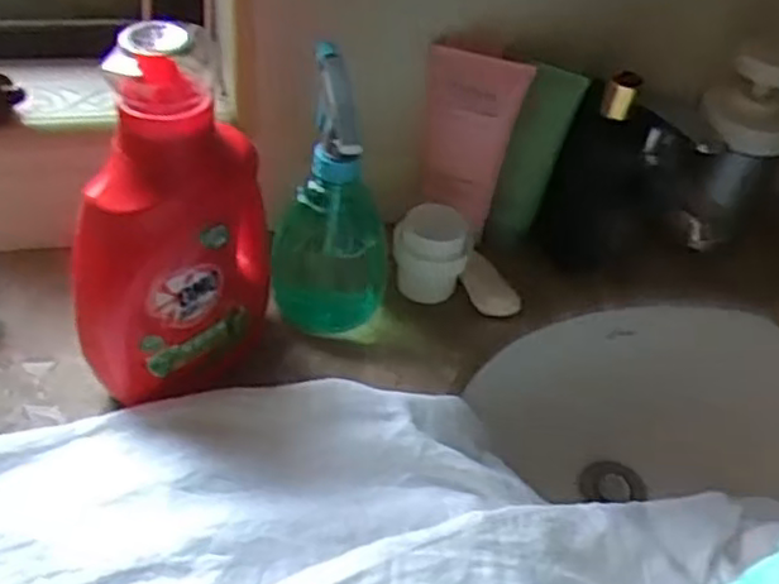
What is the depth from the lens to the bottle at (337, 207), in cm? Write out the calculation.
Opposite edges: (328, 41), (328, 337)
Actual size parallel to the image plane ≈ 21.0 cm
Size in the image = 337 − 41 = 296 px
Focal length ≈ 830 px
Depth = focal length × actual size / size in the image = 830 × 21.0 / 296 = 58.9 cm
